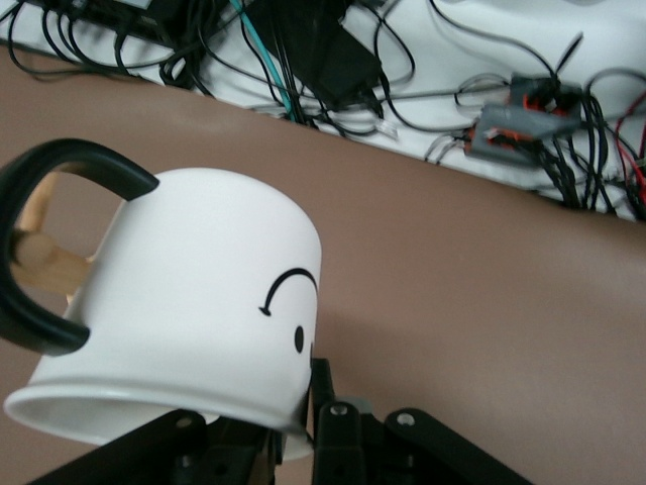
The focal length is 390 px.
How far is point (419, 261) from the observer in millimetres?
453

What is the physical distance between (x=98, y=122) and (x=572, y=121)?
58.3 centimetres

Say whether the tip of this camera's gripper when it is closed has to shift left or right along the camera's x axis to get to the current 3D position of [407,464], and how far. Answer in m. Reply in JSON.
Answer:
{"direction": "right", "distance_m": 0.032}

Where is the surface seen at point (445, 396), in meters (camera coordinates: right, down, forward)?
(0.126, 0.158, 0.412)

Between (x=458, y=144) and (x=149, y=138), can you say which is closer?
(x=149, y=138)

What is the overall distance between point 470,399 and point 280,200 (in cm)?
36.2

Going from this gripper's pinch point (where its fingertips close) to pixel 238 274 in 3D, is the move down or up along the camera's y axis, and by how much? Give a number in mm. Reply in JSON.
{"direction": "up", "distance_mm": 53}

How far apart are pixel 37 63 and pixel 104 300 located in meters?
0.55

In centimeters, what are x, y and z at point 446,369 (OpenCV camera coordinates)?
(13.0, 13.2, 42.0)

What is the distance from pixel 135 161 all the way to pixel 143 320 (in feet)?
1.37

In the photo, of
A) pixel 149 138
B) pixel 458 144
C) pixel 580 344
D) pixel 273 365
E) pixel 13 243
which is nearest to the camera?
pixel 13 243

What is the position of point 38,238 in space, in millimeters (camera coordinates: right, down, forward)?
(-78, -2, 105)

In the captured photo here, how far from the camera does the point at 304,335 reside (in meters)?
0.14

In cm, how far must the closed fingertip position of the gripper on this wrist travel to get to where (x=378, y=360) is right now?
27.0

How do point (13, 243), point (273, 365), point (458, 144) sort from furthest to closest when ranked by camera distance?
1. point (458, 144)
2. point (273, 365)
3. point (13, 243)

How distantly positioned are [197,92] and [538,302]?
49.1 centimetres

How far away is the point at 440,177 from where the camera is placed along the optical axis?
1.590 feet

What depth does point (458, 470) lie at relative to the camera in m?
0.09

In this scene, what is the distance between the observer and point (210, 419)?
4.78 inches

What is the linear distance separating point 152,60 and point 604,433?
697mm

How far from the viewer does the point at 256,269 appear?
0.429 ft

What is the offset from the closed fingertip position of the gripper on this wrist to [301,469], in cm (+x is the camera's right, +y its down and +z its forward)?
(-1.4, 15.8, 22.1)

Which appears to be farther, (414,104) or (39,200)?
(414,104)

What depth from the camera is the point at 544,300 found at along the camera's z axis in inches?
17.62

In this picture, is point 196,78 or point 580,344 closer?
point 580,344

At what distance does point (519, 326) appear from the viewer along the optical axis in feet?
1.44

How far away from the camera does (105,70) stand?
487 millimetres
